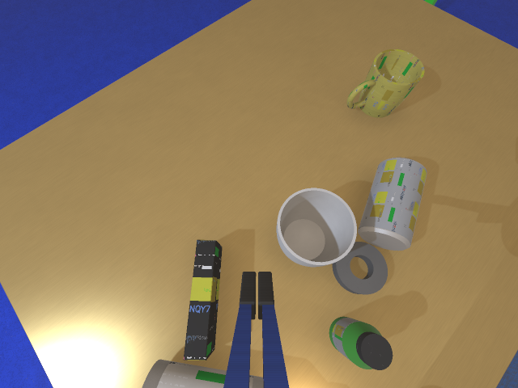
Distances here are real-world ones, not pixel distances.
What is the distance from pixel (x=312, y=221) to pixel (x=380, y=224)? approximately 9.3 centimeters
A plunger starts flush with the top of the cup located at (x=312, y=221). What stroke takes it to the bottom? approximately 8.7 centimeters
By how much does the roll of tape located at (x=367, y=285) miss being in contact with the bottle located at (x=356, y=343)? approximately 3.2 centimeters
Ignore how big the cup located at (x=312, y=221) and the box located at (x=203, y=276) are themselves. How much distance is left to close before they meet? approximately 7.9 centimeters
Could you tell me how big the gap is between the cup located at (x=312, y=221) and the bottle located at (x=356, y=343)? approximately 6.7 centimeters
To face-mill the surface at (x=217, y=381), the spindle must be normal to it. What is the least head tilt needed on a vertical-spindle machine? approximately 60°
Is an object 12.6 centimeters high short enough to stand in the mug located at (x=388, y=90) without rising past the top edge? no
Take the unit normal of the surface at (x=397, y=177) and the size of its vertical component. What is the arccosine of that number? approximately 24°
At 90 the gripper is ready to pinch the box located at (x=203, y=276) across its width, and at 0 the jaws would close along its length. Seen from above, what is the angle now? approximately 89°
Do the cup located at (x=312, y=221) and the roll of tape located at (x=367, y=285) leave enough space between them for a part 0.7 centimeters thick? yes
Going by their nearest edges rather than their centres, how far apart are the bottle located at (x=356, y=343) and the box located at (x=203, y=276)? approximately 14.9 centimeters
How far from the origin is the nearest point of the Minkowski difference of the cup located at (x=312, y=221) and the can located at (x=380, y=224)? approximately 3.2 centimeters
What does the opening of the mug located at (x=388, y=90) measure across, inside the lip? approximately 7.1 centimeters
